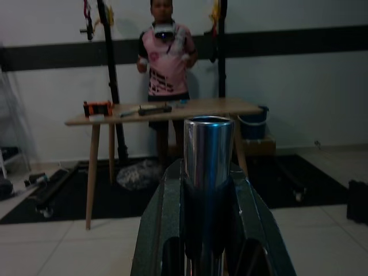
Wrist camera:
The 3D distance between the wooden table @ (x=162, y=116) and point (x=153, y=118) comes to 46 millimeters.
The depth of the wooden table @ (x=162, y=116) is 1236 millimeters.
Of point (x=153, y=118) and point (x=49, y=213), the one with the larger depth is point (x=49, y=213).
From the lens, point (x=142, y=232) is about 69 millimeters away.
